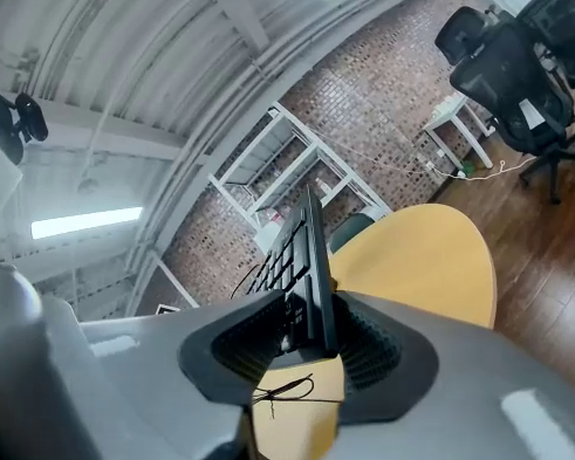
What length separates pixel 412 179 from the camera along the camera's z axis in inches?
69.34

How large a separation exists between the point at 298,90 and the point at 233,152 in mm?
1204

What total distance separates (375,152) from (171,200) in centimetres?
284.8

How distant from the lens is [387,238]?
2.126 ft

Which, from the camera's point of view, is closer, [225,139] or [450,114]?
[450,114]

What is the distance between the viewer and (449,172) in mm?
1594

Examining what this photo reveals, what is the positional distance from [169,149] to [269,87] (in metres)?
1.50

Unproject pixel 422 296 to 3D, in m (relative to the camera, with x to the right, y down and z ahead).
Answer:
(0.281, 0.154, 0.307)

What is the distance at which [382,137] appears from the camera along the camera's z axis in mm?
1743

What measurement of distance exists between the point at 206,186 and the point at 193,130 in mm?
831

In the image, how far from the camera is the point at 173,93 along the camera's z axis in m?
1.46

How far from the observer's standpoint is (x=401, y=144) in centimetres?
169.8

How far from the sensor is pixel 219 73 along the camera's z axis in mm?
1615

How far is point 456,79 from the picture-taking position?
46.4cm

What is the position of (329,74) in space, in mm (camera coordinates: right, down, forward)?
(488, -1993, 1700)

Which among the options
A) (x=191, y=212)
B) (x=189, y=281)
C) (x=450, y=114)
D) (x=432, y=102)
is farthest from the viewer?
(x=189, y=281)

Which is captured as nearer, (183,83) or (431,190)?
(183,83)

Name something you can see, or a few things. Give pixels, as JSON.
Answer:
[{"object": "keyboard", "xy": [302, 251]}]
